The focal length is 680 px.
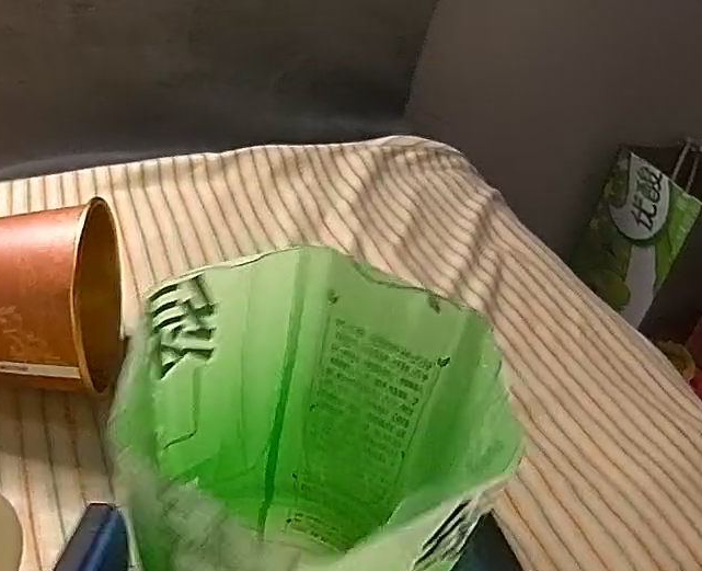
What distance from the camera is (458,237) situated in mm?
380

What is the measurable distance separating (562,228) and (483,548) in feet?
2.139

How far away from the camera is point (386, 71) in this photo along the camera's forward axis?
1.632ft

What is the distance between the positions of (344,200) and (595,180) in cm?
40.7

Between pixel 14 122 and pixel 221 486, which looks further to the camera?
pixel 14 122

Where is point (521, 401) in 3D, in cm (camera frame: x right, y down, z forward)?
(7.4, 4.9, 28.3)

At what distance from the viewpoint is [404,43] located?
488mm

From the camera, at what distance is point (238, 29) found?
422 mm

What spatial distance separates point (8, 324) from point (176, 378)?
0.366 ft

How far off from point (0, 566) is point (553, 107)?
580 mm

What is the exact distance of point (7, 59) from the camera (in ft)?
1.168

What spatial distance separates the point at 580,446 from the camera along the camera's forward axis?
26.5 centimetres

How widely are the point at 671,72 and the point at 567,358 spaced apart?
1.588ft

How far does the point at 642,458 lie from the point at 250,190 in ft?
0.806

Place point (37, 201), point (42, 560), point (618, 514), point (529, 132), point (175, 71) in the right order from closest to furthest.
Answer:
point (42, 560)
point (618, 514)
point (37, 201)
point (175, 71)
point (529, 132)

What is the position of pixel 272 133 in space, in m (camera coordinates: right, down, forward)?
(-0.055, -0.109, 0.472)

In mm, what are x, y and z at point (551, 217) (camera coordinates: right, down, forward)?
(211, -73, 688)

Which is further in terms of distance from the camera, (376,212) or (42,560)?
(376,212)

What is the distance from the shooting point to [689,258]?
645 millimetres

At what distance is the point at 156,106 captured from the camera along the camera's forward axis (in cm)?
42.3

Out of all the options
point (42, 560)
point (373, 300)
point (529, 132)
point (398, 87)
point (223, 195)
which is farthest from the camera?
point (529, 132)

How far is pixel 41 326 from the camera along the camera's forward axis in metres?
0.194

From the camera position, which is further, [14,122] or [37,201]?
[14,122]
